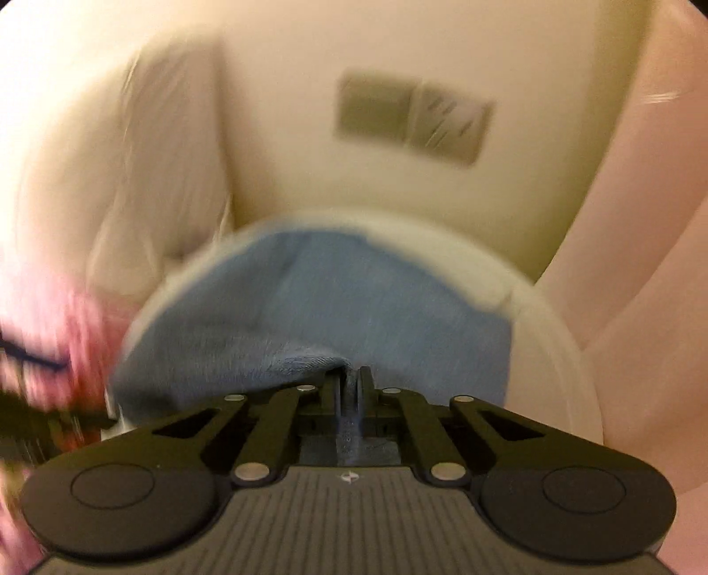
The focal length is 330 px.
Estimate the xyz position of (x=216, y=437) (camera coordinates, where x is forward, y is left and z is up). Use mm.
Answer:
(67, 31, -31)

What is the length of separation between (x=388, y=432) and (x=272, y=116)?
481mm

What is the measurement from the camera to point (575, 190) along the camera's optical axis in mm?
394

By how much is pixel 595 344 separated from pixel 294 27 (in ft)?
1.772

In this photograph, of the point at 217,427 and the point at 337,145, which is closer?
the point at 217,427

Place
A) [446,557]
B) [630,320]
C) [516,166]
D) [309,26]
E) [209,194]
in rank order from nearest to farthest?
[446,557] < [630,320] < [309,26] < [516,166] < [209,194]

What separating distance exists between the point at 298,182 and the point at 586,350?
0.486 meters

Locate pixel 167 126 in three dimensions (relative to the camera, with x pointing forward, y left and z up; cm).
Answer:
(33.8, 24.2, 23.2)

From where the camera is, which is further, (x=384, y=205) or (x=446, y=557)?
(x=384, y=205)

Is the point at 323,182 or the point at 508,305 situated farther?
the point at 323,182

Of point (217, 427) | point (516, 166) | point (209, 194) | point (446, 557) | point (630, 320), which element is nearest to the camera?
point (446, 557)

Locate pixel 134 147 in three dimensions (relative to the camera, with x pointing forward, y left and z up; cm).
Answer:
(31.5, 27.3, 19.6)

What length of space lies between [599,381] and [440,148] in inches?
14.39

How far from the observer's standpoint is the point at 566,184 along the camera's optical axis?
393 mm

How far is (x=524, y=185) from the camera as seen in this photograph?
1.374 ft

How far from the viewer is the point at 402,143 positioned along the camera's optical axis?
42.7 cm

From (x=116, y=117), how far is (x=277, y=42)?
23.4 centimetres

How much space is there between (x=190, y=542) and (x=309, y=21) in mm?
488

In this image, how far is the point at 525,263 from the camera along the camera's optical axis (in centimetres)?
52.1

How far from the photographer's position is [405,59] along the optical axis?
332 millimetres

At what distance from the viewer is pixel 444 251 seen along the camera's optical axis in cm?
36.9

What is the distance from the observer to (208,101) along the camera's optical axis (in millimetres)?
379

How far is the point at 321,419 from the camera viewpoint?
91 millimetres
